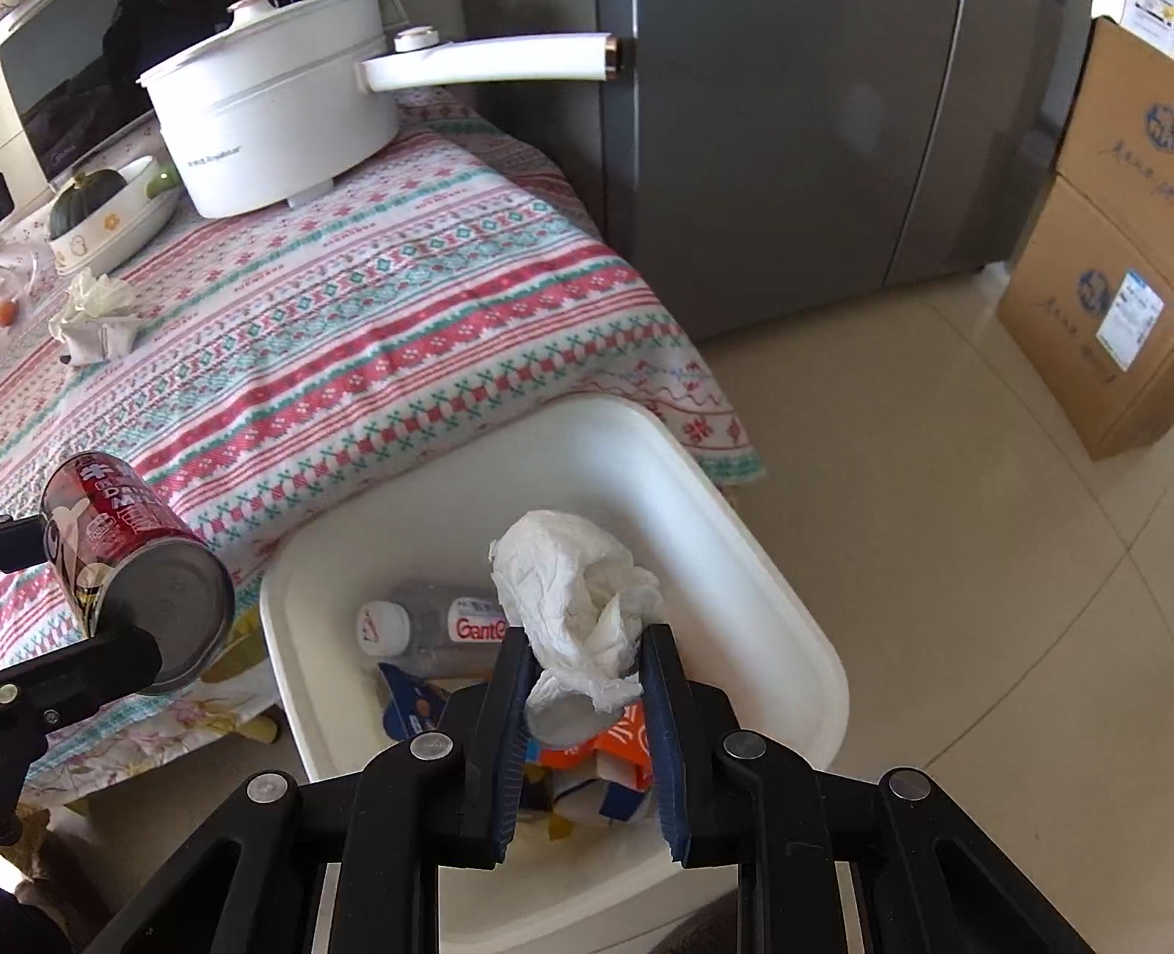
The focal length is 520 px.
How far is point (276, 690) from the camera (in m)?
0.32
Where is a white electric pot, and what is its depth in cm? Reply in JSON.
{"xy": [279, 125], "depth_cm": 29.3}
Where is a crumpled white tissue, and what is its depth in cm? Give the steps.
Pixel: (580, 588)
Edges: (527, 634), (663, 601)
Size in pixels = √((663 − 527)² + (634 − 601)²) = 140 px
Real size ≈ 3.2 cm
Depth = focal length × real size ÷ size in pixels = 520 × 3.2 ÷ 140 = 11.9 cm
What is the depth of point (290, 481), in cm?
20.8
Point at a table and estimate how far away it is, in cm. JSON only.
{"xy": [412, 309], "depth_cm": 26.5}
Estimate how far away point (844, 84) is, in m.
0.38
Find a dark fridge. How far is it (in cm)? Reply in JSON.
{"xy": [793, 147], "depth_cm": 42.9}
